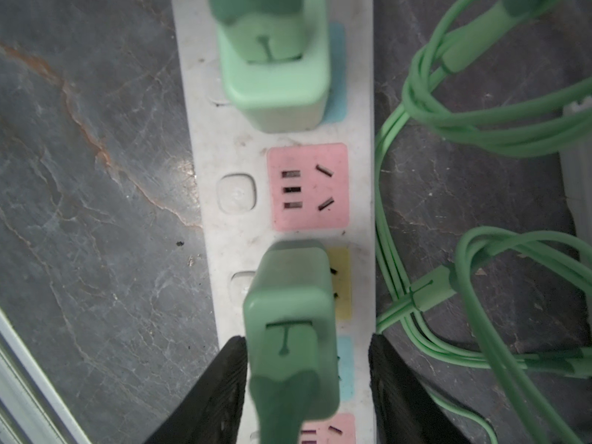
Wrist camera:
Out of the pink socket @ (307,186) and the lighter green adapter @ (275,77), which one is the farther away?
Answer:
pink socket
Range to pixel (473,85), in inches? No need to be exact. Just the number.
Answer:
5
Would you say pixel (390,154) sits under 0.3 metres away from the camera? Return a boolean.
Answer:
True
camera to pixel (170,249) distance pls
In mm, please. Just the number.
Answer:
150
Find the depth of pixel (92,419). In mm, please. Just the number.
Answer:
180
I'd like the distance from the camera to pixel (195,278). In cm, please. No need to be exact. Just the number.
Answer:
15
